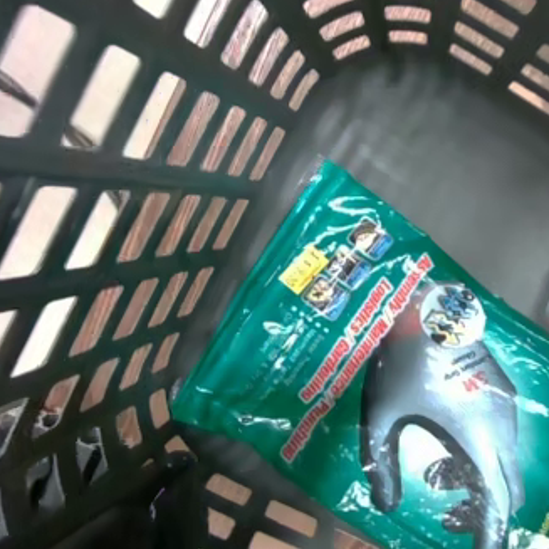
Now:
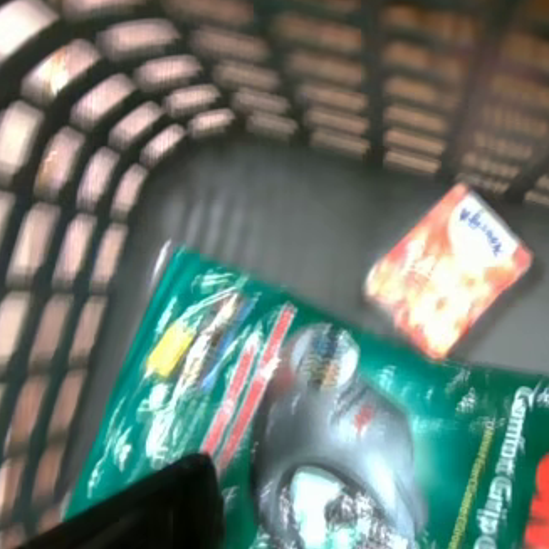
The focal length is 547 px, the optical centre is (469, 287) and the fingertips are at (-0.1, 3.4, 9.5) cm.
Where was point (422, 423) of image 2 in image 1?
[529, 407]
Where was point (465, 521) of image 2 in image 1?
out of view
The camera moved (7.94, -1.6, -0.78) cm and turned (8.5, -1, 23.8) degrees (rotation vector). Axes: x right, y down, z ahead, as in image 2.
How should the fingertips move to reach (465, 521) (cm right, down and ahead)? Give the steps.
Same point in image 1: out of view, so can't triangulate
Depth by eye ≈ 24.8 cm
Right of the camera = (x - centre x) × depth / focal length = (465 - 469) × 24.8 / 547 = -0.2 cm
Down from the camera = (y - centre y) × depth / focal length = (521 - 287) × 24.8 / 547 = 10.6 cm
From the fingertips = (right, down, depth) - fingertips = (-0.2, 10.6, 24.8) - (-0.1, 3.4, 9.5) = (-0.1, 7.2, 15.3) cm
Between the fingers? no
